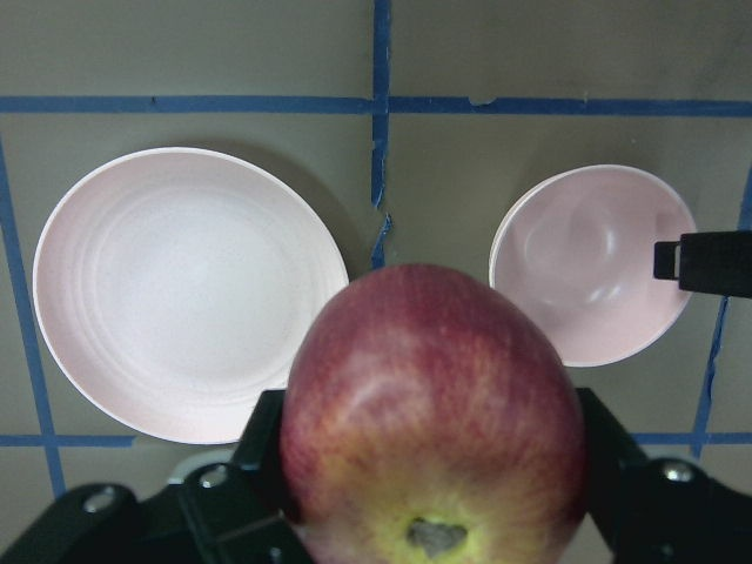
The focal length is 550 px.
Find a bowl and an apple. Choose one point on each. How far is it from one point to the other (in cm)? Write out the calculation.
Bowl: pixel (186, 270), depth ≈ 36.0 cm
Apple: pixel (431, 431), depth ≈ 10.6 cm
Offset in the image plane ≈ 14.4 cm
Depth offset = 36.0 − 10.6 = 25.4 cm
Distance = √(offset in the image plane² + depth offset²) = √(14.4² + 25.4²) = 29.2 cm
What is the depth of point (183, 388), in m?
0.382
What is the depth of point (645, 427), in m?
0.410
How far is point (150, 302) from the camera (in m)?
0.365
